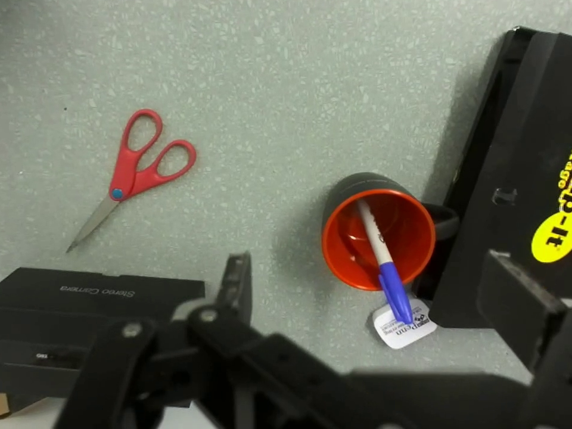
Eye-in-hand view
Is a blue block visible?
No
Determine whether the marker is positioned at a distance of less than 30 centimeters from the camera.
No
